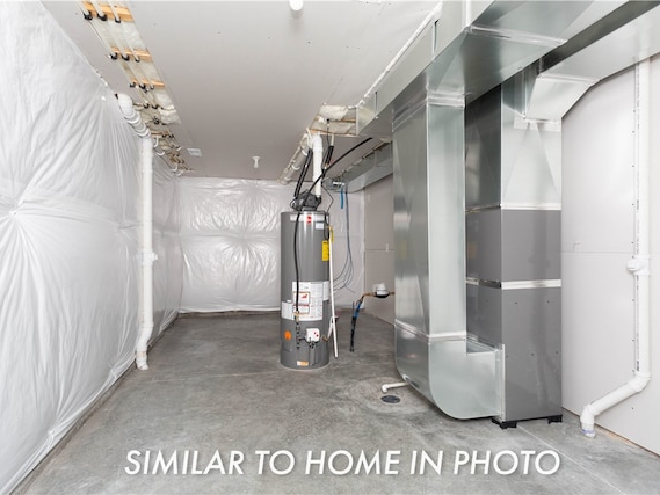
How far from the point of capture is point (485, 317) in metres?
2.33

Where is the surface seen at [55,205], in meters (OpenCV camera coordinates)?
(-1.38, -0.21, 1.88)

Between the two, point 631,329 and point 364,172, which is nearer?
point 631,329

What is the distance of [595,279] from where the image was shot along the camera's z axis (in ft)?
7.03

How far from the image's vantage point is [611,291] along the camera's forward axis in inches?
80.3

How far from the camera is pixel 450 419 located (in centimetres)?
231

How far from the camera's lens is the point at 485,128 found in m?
2.34

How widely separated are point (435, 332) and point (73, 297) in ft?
6.82

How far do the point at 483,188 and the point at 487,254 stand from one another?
0.43 metres

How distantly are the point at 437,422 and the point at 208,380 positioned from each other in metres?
1.83

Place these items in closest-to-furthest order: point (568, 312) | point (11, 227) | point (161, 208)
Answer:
point (11, 227), point (568, 312), point (161, 208)

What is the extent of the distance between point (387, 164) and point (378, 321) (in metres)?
2.41

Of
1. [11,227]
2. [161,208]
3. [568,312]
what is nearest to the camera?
[11,227]

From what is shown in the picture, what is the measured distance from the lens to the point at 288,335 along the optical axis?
335 cm

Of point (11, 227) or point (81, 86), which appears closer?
point (11, 227)

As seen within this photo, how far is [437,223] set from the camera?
2213mm

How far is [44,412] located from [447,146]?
8.31 feet

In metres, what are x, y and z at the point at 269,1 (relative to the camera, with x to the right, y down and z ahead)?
(-0.27, -1.11, 1.67)

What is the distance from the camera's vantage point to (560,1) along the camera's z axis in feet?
4.40

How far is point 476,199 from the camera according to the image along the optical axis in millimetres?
2410

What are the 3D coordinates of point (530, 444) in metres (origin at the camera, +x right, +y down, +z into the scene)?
(1.11, 1.09, 1.99)

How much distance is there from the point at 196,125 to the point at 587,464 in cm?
367

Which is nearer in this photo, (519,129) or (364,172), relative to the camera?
(519,129)
